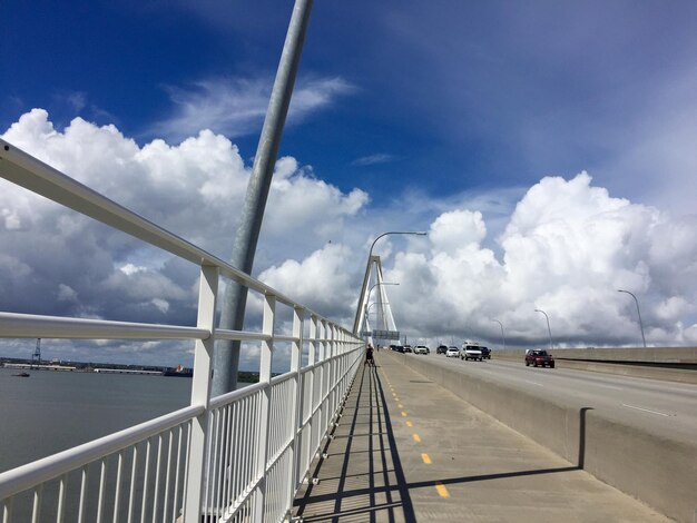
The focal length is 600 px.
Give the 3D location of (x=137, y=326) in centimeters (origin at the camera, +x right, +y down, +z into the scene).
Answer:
(-80, 25, 227)

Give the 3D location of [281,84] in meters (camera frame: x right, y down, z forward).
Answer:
(-0.80, -2.11, 7.14)

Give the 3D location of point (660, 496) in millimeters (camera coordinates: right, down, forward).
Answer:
(3433, 2588, 6605)

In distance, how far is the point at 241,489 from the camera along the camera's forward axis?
4.18 meters

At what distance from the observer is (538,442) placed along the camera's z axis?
1120 cm

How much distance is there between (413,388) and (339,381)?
33.5 feet

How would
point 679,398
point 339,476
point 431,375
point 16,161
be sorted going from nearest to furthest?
1. point 16,161
2. point 339,476
3. point 679,398
4. point 431,375

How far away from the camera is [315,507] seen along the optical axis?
6824 millimetres

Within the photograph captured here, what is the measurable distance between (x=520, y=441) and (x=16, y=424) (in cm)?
997

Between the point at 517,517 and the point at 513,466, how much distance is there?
2700mm

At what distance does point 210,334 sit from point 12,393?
93cm

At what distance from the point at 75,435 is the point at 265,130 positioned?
14.7 ft

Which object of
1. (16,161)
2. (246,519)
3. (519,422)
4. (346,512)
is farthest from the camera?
(519,422)

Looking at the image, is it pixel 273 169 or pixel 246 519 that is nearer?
pixel 246 519

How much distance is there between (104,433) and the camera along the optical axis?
292 cm

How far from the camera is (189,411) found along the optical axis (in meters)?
2.86

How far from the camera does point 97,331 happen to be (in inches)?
76.4

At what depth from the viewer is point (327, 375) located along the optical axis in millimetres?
10969

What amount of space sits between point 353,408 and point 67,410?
13227mm

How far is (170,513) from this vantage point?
2.83 m

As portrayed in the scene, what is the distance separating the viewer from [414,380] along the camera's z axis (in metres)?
29.8

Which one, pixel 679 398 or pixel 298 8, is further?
pixel 679 398

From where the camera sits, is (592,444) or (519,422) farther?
(519,422)
